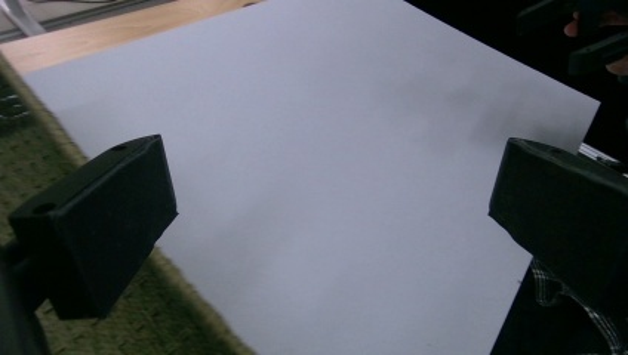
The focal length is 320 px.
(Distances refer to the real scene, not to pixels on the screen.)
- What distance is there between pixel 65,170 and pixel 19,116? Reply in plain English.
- It comes to 8.4 centimetres.
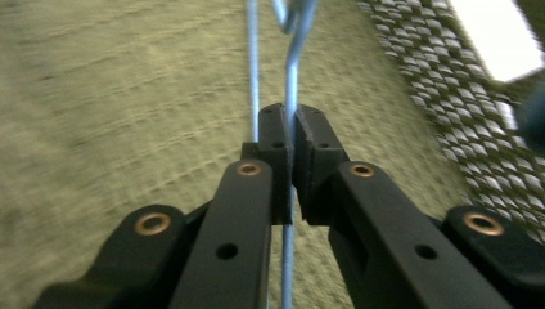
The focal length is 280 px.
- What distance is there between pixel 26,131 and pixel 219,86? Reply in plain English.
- It comes to 11.9 centimetres.
